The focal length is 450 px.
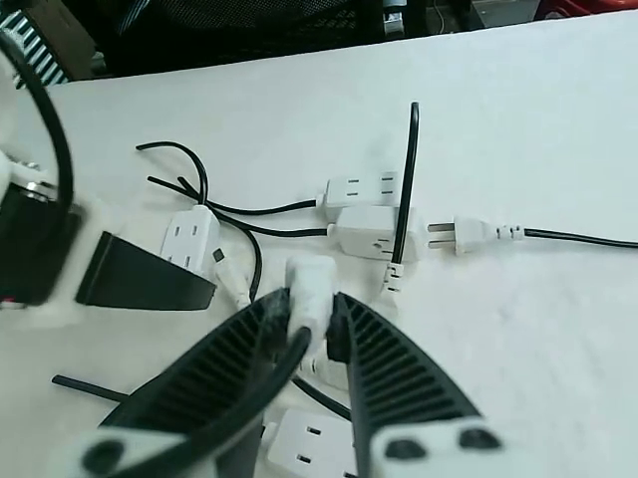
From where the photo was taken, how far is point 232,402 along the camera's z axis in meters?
0.09

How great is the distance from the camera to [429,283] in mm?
258

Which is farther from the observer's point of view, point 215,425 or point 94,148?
point 94,148

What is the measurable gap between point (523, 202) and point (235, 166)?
20.2cm

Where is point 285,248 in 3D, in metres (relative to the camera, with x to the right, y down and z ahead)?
(-0.017, 0.010, 0.290)

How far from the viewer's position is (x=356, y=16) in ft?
1.93

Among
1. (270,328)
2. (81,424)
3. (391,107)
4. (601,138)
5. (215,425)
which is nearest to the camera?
(215,425)

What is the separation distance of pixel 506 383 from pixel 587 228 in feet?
0.36

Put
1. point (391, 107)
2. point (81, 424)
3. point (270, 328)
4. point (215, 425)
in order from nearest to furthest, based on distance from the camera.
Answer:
point (215, 425) < point (270, 328) < point (81, 424) < point (391, 107)

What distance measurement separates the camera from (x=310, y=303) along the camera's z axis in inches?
4.83

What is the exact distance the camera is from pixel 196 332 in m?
0.26

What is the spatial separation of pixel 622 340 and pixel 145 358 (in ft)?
0.82

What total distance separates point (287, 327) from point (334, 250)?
0.533 feet

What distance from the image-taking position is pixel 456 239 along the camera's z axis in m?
0.26

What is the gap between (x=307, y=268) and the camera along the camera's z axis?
0.13 meters

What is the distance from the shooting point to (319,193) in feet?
1.03

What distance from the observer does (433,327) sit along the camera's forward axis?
0.790ft

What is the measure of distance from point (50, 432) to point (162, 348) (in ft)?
0.23

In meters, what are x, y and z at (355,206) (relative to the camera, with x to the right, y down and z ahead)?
(0.026, -0.016, 0.271)

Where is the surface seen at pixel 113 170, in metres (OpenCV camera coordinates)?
(-0.161, -0.050, 0.366)

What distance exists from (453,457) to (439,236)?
0.696ft

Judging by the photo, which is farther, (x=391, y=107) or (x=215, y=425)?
(x=391, y=107)

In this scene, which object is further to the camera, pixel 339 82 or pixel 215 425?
pixel 339 82
